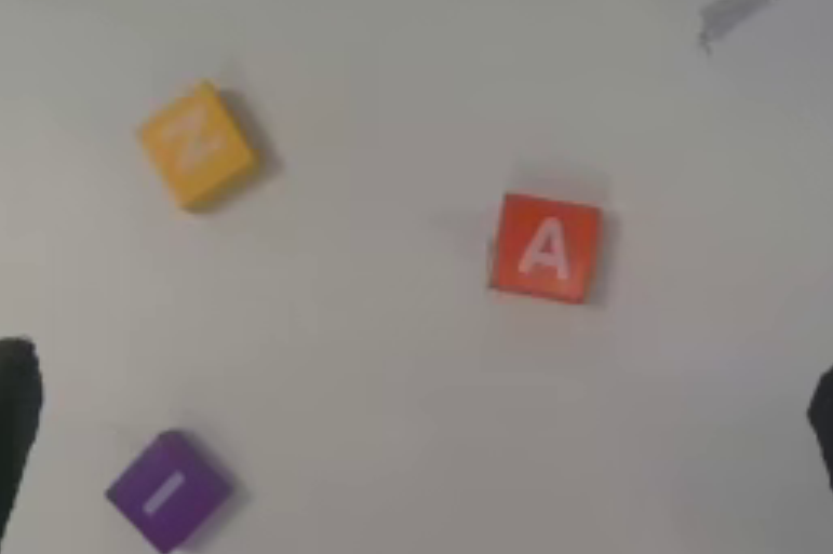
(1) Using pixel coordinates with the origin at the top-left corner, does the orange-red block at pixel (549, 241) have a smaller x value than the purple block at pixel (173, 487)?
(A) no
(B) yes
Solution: A
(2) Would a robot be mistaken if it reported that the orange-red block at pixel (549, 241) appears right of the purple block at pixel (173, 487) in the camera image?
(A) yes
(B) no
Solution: B
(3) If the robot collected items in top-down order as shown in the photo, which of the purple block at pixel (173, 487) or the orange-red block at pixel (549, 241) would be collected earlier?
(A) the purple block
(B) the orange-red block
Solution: B
